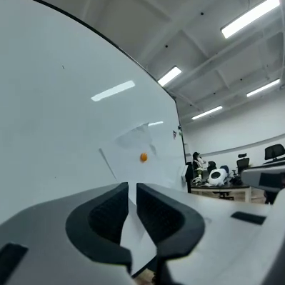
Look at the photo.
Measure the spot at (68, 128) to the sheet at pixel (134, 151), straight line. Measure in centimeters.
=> Roughly 20.7 centimeters in a straight line.
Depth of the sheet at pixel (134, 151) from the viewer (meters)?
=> 0.348 meters, roughly.
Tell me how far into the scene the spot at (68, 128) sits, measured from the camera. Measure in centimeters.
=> The depth is 19.6 centimeters.
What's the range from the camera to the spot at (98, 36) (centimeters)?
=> Its depth is about 28.6 centimeters.
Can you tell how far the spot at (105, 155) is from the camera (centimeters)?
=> Its depth is about 26.0 centimeters.
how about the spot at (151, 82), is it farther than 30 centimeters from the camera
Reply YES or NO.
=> YES
